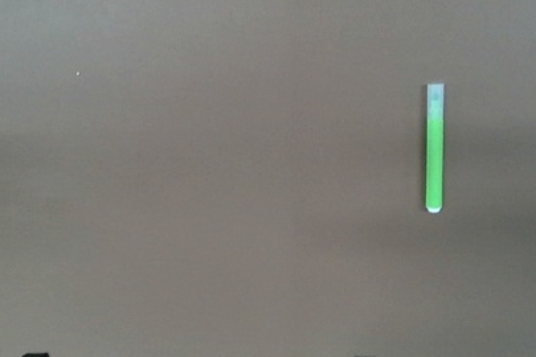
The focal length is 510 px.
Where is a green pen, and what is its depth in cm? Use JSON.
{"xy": [437, 87], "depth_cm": 49.6}
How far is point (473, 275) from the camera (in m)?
0.552
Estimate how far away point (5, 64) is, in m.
0.542
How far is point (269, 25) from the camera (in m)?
0.504
